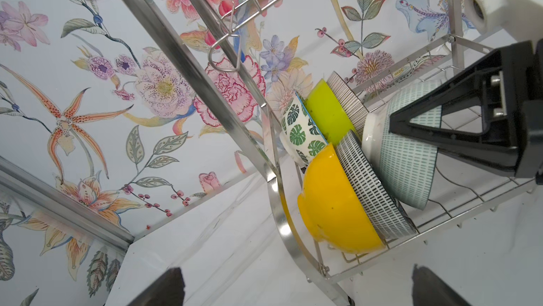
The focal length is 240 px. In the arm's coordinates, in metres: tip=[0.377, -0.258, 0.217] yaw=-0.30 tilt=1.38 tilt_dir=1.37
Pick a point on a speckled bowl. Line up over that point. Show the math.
Speckled bowl: pixel (370, 180)
Spot straight below the gripper: below the image
Error right in the image ≈ 0.036 m
Error up in the image ≈ 0.095 m
Image right, in the arm's axes = (cos(yaw), sin(yaw)) = (cos(-0.30), sin(-0.30)) = (0.955, -0.296)
Image up, in the arm's axes = (-sin(yaw), cos(yaw)) = (0.296, 0.955)
Move = error right × image right + error up × image up = 0.036 × (0.955, -0.296) + 0.095 × (0.296, 0.955) = (0.062, 0.080) m
Goal = tip + move = (0.377, -0.258) + (0.062, 0.080) = (0.439, -0.178) m
Distance to move = √(0.062² + 0.080²) = 0.101 m
Lined up already (within 0.02 m)? 0.101 ≥ 0.02, so no
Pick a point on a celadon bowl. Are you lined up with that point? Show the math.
Celadon bowl: pixel (403, 169)
Spot straight below the gripper: below the image
Error right in the image ≈ 0.062 m
Error up in the image ≈ 0.097 m
Image right, in the arm's axes = (cos(yaw), sin(yaw)) = (cos(-0.30), sin(-0.30)) = (0.955, -0.296)
Image up, in the arm's axes = (-sin(yaw), cos(yaw)) = (0.296, 0.955)
Move = error right × image right + error up × image up = 0.062 × (0.955, -0.296) + 0.097 × (0.296, 0.955) = (0.088, 0.074) m
Goal = tip + move = (0.377, -0.258) + (0.088, 0.074) = (0.465, -0.184) m
Distance to move = √(0.088² + 0.074²) = 0.115 m
Lined up (within 0.02 m)? 0.115 ≥ 0.02, so no
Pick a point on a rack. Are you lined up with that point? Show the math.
Rack: pixel (282, 231)
Spot straight below the gripper: below the image
Error right in the image ≈ -0.048 m
Error up in the image ≈ 0.076 m
Image right, in the arm's axes = (cos(yaw), sin(yaw)) = (cos(-0.30), sin(-0.30)) = (0.955, -0.296)
Image up, in the arm's axes = (-sin(yaw), cos(yaw)) = (0.296, 0.955)
Move = error right × image right + error up × image up = -0.048 × (0.955, -0.296) + 0.076 × (0.296, 0.955) = (-0.023, 0.087) m
Goal = tip + move = (0.377, -0.258) + (-0.023, 0.087) = (0.354, -0.171) m
Distance to move = √((-0.023)² + 0.087²) = 0.090 m
Lined up (within 0.02 m)? 0.090 ≥ 0.02, so no
